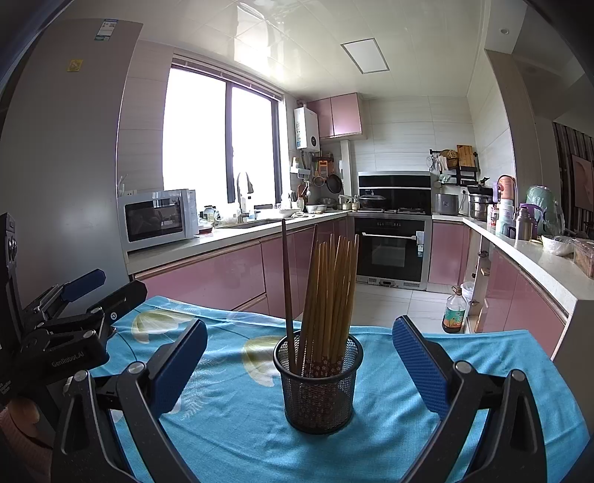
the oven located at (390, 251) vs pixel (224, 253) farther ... the oven located at (390, 251)
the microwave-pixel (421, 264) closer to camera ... the microwave
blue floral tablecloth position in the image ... (390, 420)
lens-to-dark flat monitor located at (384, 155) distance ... can't see any dark flat monitor
